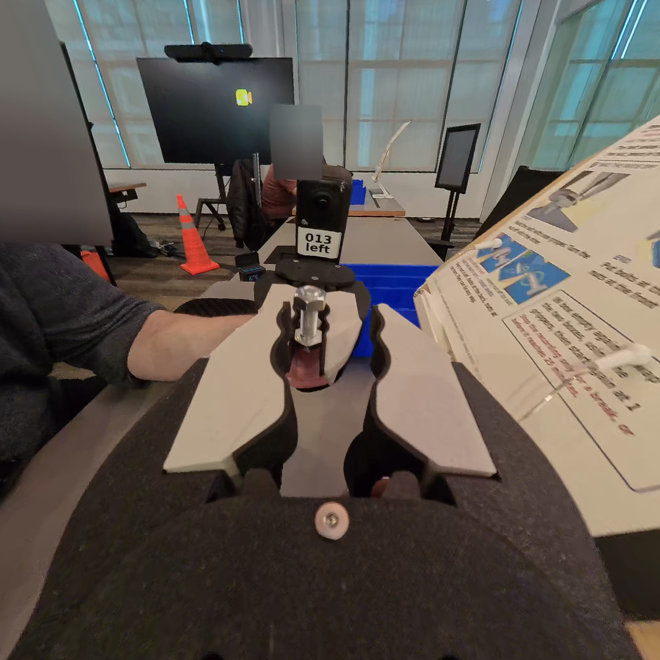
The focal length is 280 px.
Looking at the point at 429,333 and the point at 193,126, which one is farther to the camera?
the point at 193,126

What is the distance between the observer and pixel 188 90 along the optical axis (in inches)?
120.21

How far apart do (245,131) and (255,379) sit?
4002 millimetres

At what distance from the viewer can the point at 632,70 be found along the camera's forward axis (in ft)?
11.374

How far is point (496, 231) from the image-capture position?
30.4 cm

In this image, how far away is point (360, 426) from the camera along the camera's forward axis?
368mm

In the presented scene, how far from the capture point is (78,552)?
0.048 metres

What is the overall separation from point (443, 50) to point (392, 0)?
89.5 cm

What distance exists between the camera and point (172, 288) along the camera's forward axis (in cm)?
248.4

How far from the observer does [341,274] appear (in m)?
0.251

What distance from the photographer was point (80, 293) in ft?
1.134

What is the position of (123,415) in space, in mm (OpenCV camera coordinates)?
(-281, 117, 377)

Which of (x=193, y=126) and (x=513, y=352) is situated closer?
(x=513, y=352)

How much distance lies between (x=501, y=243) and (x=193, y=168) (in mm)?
5527

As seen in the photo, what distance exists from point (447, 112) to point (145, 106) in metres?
4.570

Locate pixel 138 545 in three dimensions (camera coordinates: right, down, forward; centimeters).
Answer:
(-3.3, 3.7, 4.8)

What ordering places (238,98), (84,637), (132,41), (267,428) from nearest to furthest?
1. (84,637)
2. (267,428)
3. (238,98)
4. (132,41)

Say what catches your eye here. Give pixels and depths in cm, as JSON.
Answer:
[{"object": "grey table", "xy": [378, 243], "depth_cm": 130.3}, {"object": "bolt", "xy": [308, 319], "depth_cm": 15.6}, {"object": "blue bin", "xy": [389, 285], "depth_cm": 62.1}, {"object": "orange cone", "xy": [193, 239], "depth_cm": 270.4}, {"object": "slanted instruction board", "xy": [557, 321], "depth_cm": 17.4}]
